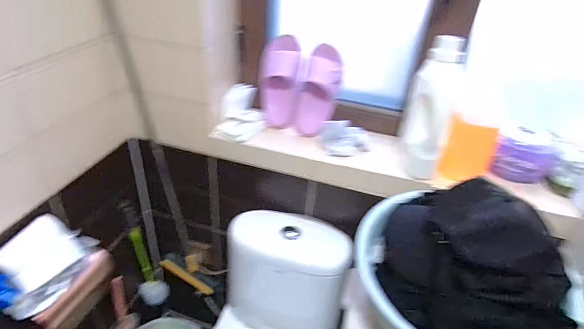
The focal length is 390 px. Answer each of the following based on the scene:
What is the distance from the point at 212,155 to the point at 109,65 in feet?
1.201

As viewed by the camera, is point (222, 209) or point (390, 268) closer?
point (390, 268)

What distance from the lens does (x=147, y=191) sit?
127.8cm

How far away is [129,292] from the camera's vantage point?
133.5 centimetres

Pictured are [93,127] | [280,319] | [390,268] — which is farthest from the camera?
[280,319]

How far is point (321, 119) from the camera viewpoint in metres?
1.069

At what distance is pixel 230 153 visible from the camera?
107.3 centimetres

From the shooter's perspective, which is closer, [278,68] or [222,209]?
[278,68]

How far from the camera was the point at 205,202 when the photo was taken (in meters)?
1.219

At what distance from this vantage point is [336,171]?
41.24 inches

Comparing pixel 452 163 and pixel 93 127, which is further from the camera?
pixel 93 127

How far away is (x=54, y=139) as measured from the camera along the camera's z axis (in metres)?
0.913

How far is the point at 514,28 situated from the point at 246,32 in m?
0.877

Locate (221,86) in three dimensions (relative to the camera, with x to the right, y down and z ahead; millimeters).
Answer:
(-195, -214, 1066)

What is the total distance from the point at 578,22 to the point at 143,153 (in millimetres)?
1338

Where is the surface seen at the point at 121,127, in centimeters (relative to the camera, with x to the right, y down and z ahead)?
(-50.4, -11.0, 113.9)

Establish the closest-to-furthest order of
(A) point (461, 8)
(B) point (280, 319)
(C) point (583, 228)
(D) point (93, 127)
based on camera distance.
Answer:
(C) point (583, 228), (A) point (461, 8), (D) point (93, 127), (B) point (280, 319)

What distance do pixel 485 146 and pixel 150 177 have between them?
0.984m

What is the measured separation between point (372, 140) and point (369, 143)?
0.011 metres

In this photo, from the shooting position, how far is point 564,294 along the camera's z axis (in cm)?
62.7

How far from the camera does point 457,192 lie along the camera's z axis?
0.646 meters

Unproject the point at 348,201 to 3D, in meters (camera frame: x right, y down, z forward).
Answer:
(0.154, 0.101, 1.060)

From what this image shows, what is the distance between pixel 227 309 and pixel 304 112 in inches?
26.00
